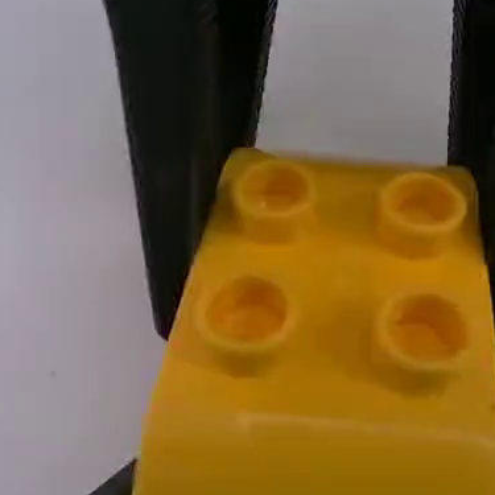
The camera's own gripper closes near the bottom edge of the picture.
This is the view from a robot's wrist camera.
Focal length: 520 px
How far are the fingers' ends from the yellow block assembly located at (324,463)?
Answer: 49 mm
